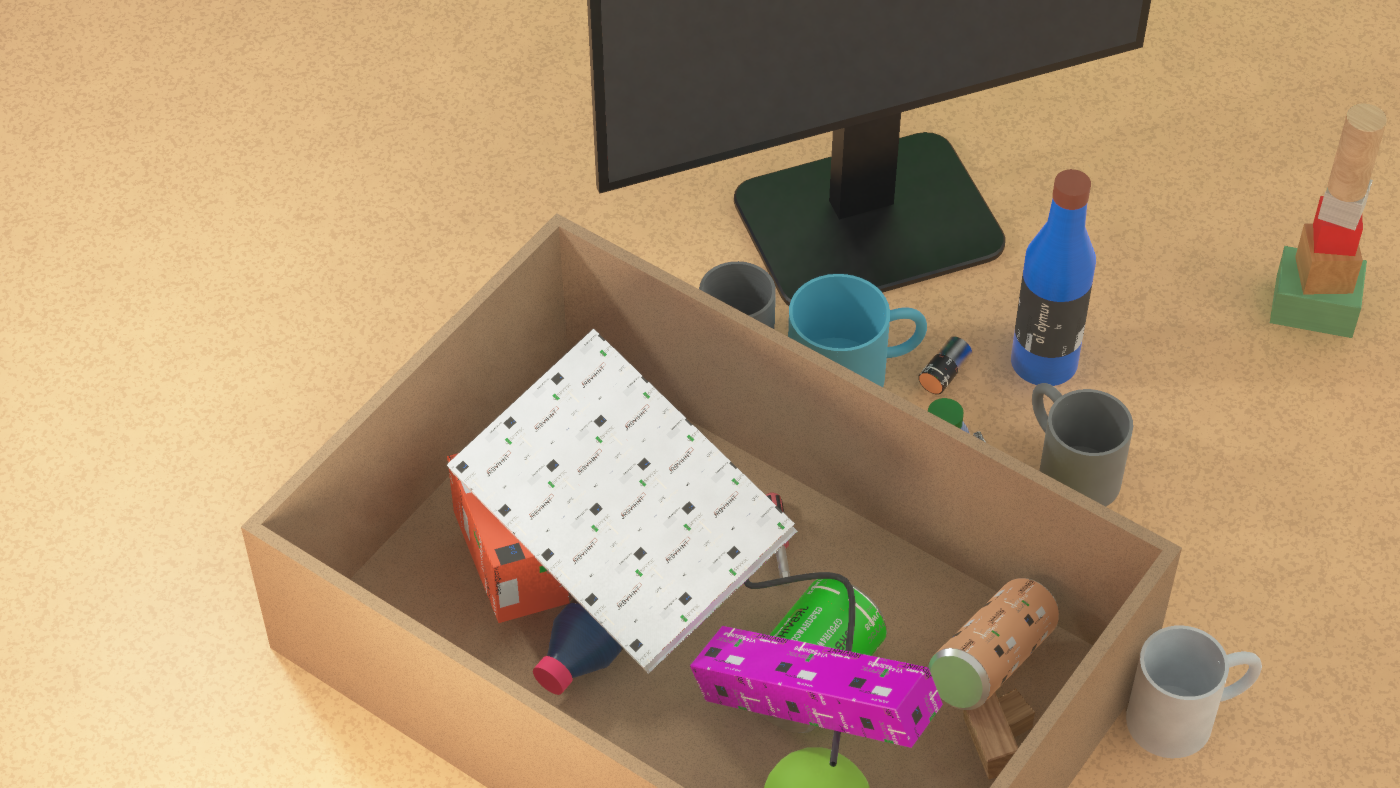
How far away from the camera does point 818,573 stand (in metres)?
2.07

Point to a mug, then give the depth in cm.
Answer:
[1182, 689], 209.0 cm

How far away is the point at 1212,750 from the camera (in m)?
2.06

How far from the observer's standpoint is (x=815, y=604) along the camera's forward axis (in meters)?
2.06

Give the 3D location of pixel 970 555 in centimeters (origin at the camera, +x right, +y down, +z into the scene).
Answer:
(22.3, 13.3, 213.9)

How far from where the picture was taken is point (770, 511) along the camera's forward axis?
200.6cm

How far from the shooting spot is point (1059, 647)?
2.12m

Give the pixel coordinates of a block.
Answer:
(991, 736)

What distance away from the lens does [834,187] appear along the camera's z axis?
7.838 ft

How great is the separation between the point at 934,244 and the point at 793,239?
5.11 inches

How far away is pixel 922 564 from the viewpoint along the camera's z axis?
216.9 cm

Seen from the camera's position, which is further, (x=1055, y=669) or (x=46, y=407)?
(x=46, y=407)

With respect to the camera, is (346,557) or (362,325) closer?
(346,557)

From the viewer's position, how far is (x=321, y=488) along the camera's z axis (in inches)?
80.57

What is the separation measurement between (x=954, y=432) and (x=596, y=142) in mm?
407

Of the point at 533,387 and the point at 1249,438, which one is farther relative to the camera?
the point at 1249,438

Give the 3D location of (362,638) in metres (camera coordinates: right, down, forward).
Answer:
(-0.260, 0.188, 1.992)

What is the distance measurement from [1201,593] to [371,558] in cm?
69.4

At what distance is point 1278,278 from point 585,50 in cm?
71.4
